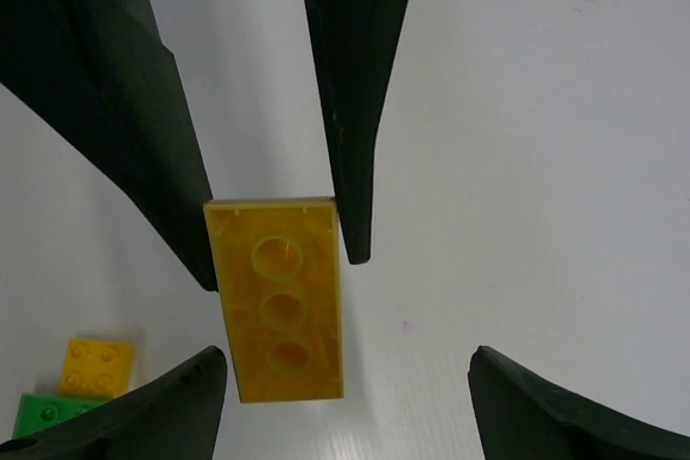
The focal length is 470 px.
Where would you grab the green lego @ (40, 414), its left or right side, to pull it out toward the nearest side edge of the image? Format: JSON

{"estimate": "left"}

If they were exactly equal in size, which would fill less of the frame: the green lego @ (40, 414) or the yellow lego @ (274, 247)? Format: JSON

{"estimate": "the green lego"}

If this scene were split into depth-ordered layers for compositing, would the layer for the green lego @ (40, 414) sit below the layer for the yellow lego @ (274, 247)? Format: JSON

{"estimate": "yes"}

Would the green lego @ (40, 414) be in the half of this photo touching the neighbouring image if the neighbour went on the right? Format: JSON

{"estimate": "no"}

